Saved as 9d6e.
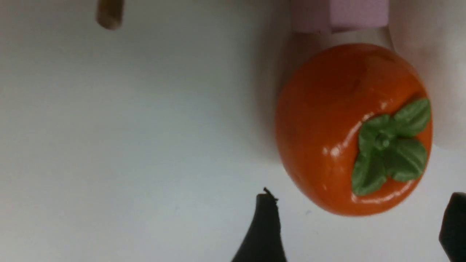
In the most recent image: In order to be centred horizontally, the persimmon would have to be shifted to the left.
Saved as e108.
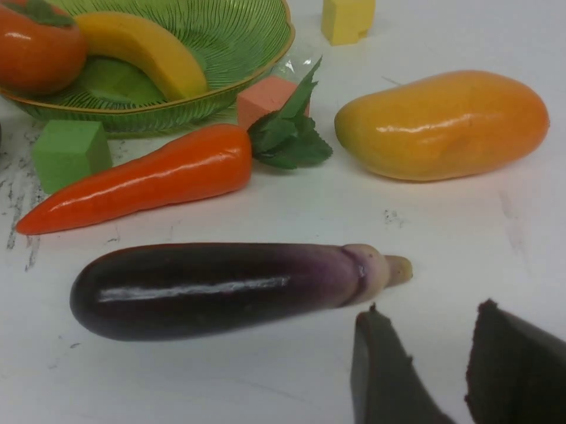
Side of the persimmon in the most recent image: left.
